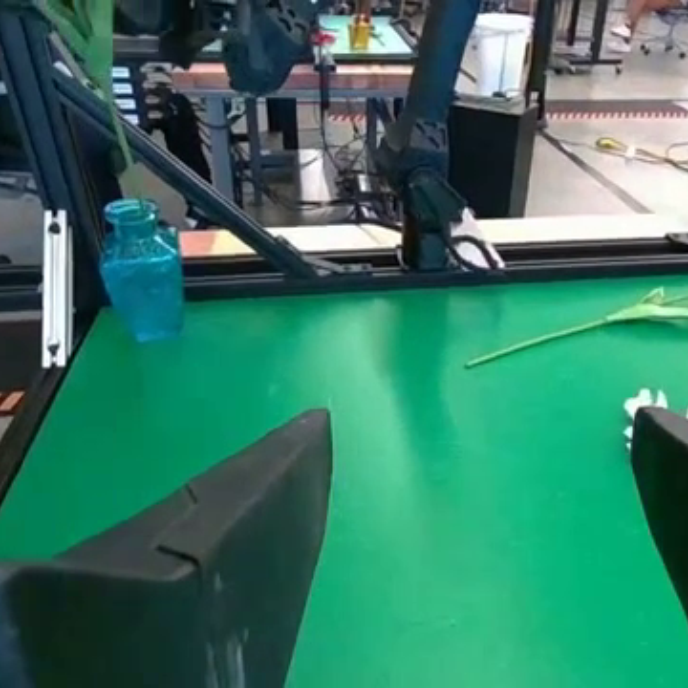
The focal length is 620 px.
What sign is the blue-tinted vase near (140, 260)'s horizontal offset from centre if leftward counts as positive, positive or negative?
Answer:
positive
A hand reaching in from which edge of the photo is less likely to knock the blue-tinted vase, left or right?
Answer:
right
